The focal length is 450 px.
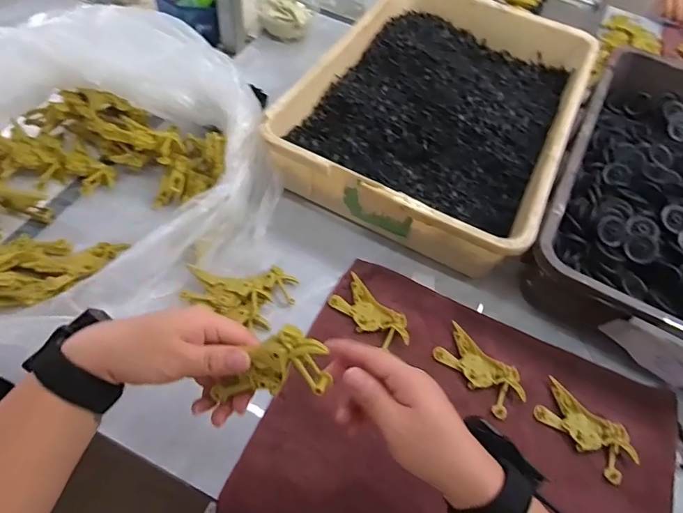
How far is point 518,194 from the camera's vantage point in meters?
0.62

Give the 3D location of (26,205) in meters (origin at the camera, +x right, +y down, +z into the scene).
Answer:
(-0.387, -0.063, 0.558)

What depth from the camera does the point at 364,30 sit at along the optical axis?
2.342ft

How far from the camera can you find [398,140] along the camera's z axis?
0.67 meters

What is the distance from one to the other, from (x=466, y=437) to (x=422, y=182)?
398 mm

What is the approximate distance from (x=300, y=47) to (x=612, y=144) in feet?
1.80

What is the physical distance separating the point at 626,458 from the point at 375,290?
1.024ft

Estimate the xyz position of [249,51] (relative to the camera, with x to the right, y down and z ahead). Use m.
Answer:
(-0.162, -0.359, 0.798)

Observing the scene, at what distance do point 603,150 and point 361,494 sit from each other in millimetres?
576

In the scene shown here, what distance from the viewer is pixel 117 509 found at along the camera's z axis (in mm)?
978

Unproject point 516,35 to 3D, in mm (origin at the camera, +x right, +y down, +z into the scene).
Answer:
(310, -392, 804)

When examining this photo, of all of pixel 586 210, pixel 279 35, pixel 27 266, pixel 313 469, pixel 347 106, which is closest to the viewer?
pixel 313 469

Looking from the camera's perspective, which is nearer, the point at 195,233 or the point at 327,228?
the point at 195,233

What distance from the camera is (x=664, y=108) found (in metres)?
0.75

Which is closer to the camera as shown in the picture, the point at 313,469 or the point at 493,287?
the point at 313,469

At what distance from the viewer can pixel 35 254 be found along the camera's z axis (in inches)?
20.41

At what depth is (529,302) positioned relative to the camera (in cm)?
56.4

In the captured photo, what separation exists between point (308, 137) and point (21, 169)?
0.37m

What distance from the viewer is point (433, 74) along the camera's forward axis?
0.69m

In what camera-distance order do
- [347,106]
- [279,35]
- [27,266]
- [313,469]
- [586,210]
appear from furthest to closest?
[279,35]
[347,106]
[586,210]
[27,266]
[313,469]

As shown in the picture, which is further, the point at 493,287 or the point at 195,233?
the point at 493,287

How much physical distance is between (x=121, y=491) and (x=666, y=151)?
1.21 m

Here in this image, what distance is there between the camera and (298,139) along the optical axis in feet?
2.05
